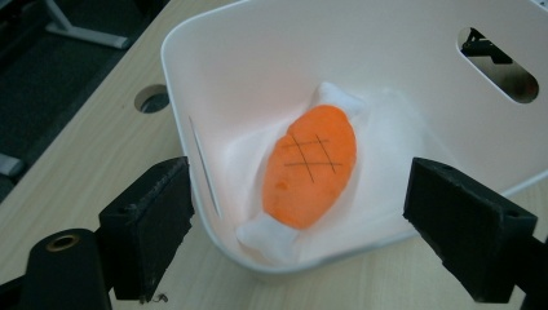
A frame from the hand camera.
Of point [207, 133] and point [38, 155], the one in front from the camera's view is point [207, 133].
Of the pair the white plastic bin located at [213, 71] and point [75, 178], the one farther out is point [75, 178].
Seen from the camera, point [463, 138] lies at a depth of 28 cm.
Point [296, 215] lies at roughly 24 cm from the camera.
